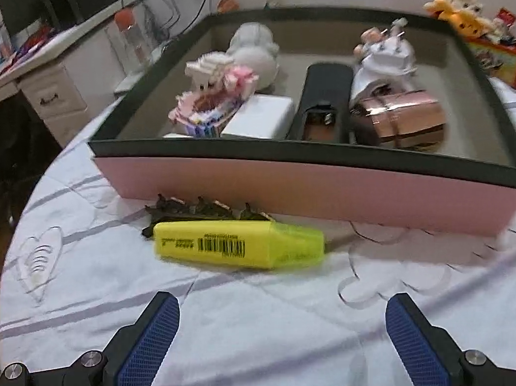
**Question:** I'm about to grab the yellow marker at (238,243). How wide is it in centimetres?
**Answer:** 2.6cm

